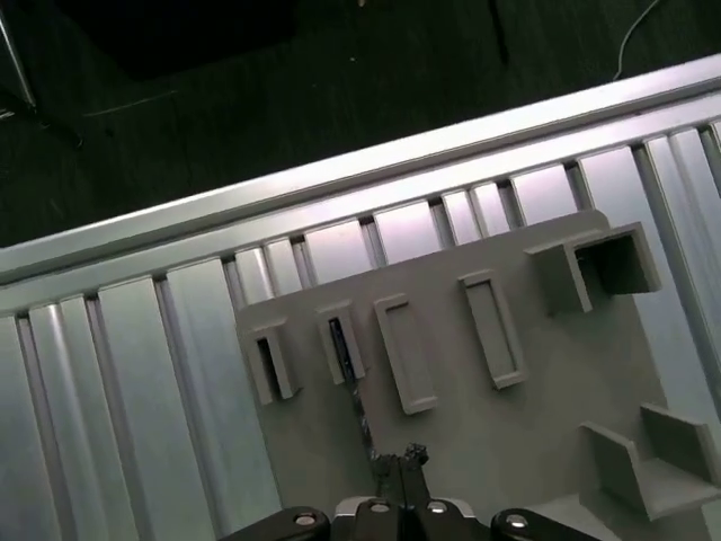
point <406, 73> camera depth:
1.069 m
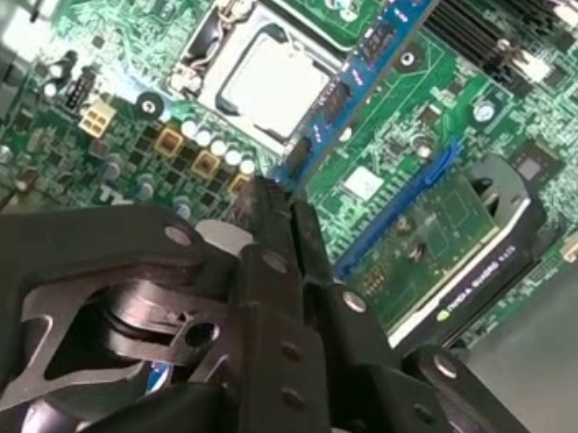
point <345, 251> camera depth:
0.302 m
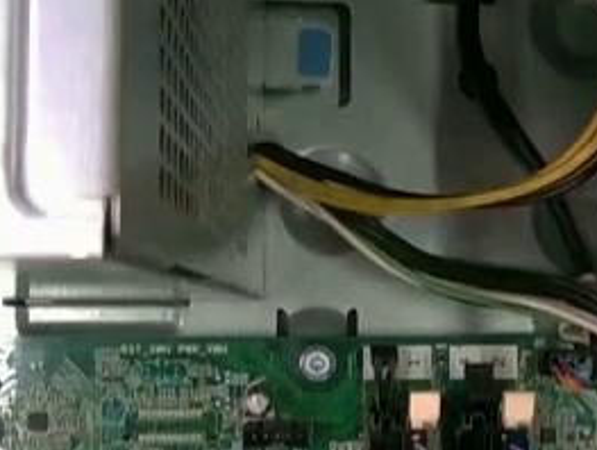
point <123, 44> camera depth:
0.078 m
